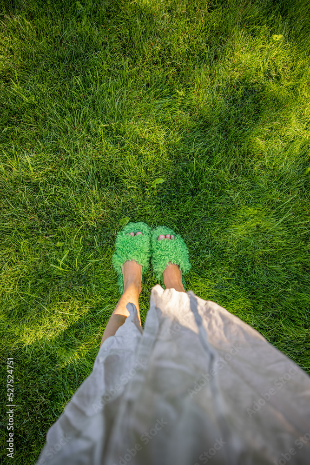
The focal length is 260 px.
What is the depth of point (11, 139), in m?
0.897
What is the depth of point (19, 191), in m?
0.897
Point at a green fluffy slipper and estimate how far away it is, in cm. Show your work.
Location: (131, 249)
Opposite edges: (119, 291), (141, 221)
Span in the image = sqrt((141 - 119)**2 + (291 - 221)**2) = 73 px
Real span ~ 25.0 cm
Distance from the camera = focal length * real span / span in the image = 260 * 25.0 / 73 = 89.0 cm
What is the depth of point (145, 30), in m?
0.890
